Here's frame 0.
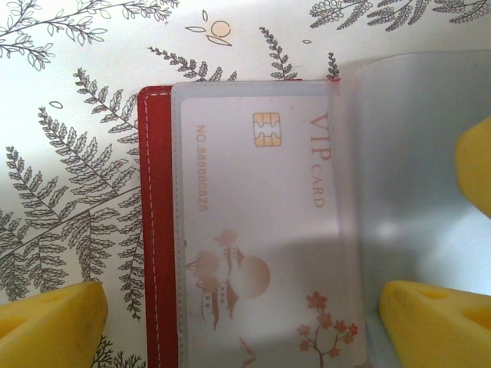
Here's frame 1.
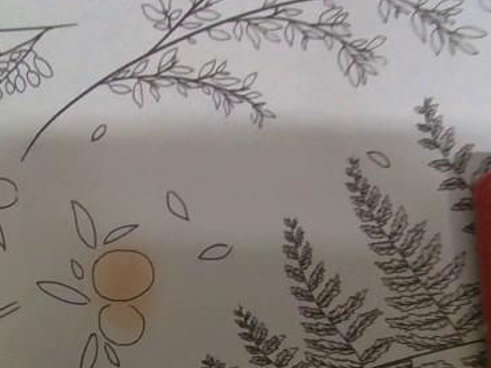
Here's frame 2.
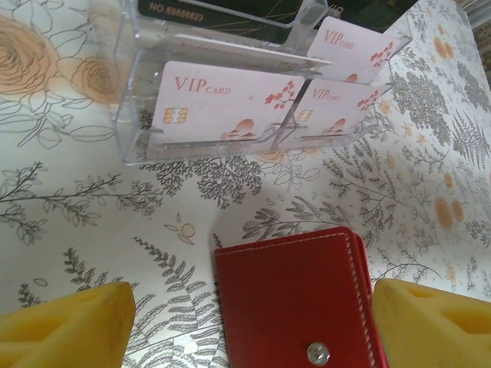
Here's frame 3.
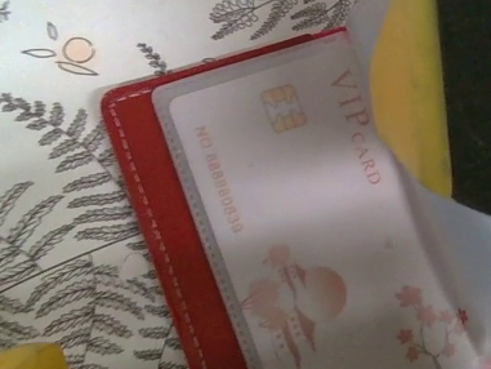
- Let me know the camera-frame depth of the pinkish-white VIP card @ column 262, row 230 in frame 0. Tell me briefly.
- It's 9.2 cm away.
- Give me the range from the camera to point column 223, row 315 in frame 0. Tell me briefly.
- Roughly 8.9 cm.
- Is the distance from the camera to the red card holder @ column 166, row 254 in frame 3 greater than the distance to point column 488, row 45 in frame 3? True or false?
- true
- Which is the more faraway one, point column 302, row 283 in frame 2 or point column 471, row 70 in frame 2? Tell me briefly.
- Point column 471, row 70 in frame 2.
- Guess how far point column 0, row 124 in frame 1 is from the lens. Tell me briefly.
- I'd estimate 10.6 cm.
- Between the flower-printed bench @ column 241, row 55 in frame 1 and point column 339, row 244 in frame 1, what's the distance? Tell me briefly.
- ~4.4 cm
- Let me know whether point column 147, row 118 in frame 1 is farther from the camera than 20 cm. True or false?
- false
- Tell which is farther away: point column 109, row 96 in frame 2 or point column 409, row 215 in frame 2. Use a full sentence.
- Point column 409, row 215 in frame 2 is the more distant one.
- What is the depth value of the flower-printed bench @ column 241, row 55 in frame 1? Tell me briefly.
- Maybe 10.9 cm.
